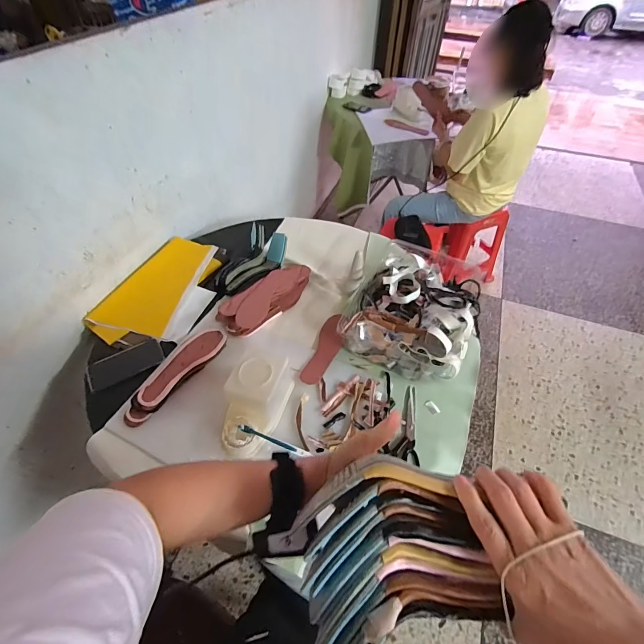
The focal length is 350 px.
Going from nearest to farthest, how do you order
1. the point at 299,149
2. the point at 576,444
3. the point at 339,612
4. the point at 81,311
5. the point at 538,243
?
the point at 339,612 → the point at 81,311 → the point at 576,444 → the point at 299,149 → the point at 538,243

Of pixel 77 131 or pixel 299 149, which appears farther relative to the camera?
pixel 299 149

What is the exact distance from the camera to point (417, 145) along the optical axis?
1701 mm

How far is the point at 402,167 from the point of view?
5.853 feet

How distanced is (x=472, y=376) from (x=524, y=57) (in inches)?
45.35

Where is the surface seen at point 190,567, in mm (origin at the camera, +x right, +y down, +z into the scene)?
(-428, 800, 1133)

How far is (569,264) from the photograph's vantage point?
6.724 feet

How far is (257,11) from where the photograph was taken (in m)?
1.19

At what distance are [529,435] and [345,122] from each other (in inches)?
67.58

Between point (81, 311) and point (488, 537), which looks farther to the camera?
point (81, 311)

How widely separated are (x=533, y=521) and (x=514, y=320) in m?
1.76

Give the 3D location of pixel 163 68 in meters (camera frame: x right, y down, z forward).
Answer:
(-0.411, -0.655, 0.899)

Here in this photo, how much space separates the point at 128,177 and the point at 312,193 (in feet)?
4.81

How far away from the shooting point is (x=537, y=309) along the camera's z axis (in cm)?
187.0

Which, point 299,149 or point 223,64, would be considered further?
point 299,149

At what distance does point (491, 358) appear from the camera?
1.67 m

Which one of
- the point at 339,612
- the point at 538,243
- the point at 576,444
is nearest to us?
the point at 339,612

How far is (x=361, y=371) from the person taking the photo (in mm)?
816

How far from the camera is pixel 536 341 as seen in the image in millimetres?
1736

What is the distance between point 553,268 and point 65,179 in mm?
2294

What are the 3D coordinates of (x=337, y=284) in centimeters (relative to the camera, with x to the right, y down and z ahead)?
(4.4, -10.8, 100.4)

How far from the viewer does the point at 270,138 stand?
1501 mm

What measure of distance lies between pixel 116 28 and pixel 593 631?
1197 mm
